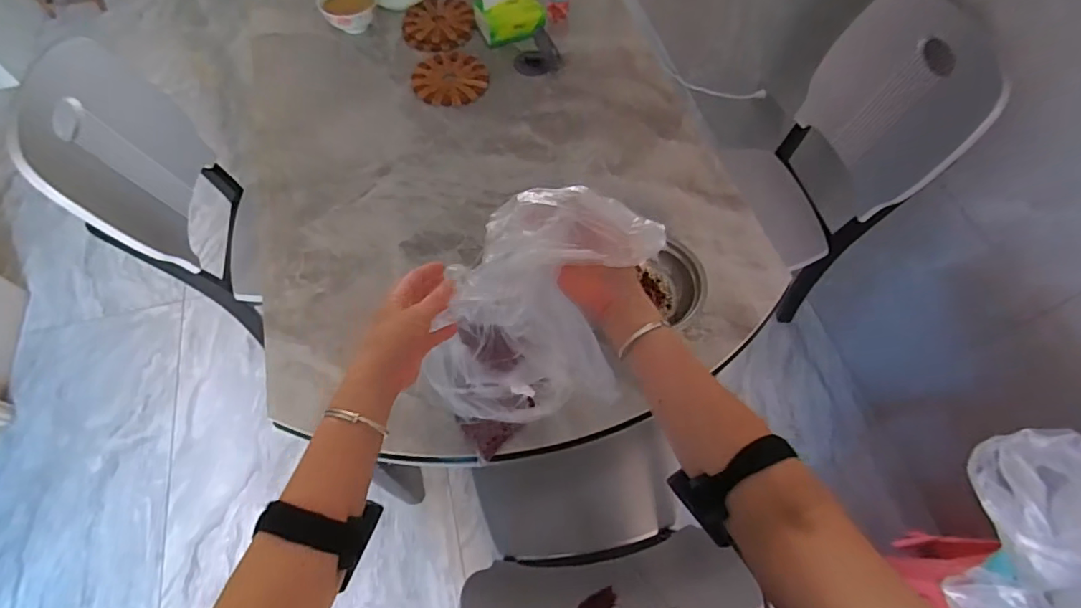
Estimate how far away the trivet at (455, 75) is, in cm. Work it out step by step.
Edge pixels: (411, 78), (490, 78)
Physical span ≈ 16.4 cm
Apparent span = 490 - 411 = 79 px
Focal length ≈ 520 px
Depth = focal length × physical span / apparent span = 520 × 16.4 / 79 = 107.9 cm
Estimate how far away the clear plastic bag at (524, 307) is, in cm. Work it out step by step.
Edge pixels: (583, 186), (504, 423)
Physical span ≈ 26.2 cm
Apparent span = √((583 - 504)² + (423 - 186)²) = 250 px
Depth = focal length × physical span / apparent span = 520 × 26.2 / 250 = 54.5 cm
